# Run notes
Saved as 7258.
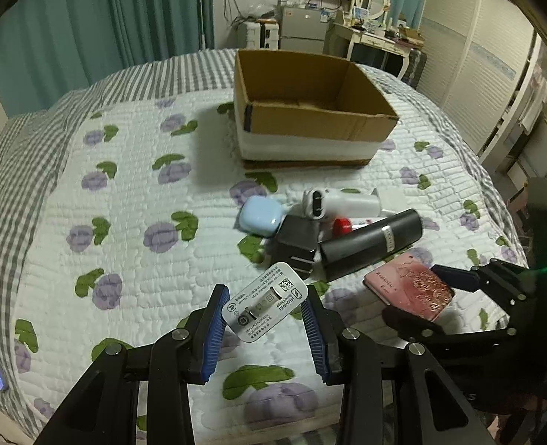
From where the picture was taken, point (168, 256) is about 227 mm away.
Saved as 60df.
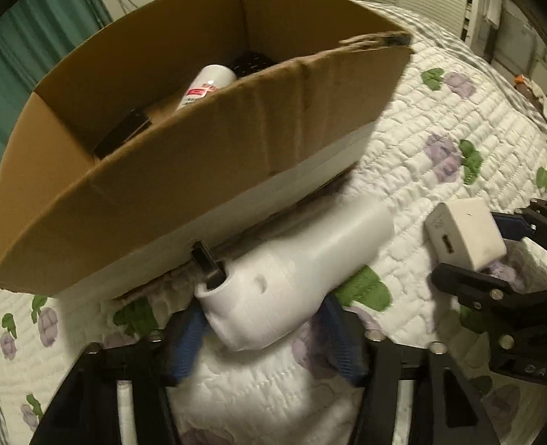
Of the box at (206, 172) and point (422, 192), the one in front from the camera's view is the box at (206, 172).
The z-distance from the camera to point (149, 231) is 74 mm.
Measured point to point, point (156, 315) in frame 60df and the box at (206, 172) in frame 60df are 101 mm apart.
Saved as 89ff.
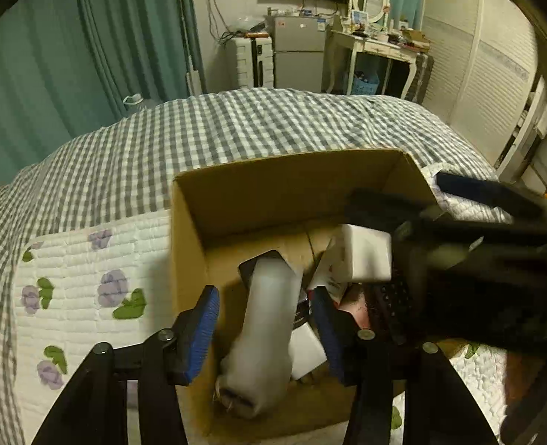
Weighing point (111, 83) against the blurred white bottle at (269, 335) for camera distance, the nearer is the blurred white bottle at (269, 335).
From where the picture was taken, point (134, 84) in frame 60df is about 160 mm away.
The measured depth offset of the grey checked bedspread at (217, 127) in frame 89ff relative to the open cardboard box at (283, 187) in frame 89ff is 125 mm.
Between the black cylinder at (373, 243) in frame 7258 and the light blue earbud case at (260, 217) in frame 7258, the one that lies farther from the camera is the light blue earbud case.
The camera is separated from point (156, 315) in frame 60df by 117 mm.
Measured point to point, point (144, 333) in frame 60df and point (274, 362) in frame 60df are 81 mm apart.
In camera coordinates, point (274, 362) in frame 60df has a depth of 100 mm.
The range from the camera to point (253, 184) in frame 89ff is 186 mm.
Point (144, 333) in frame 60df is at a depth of 112 mm.
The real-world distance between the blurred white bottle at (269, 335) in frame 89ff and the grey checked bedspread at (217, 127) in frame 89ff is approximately 298 mm.
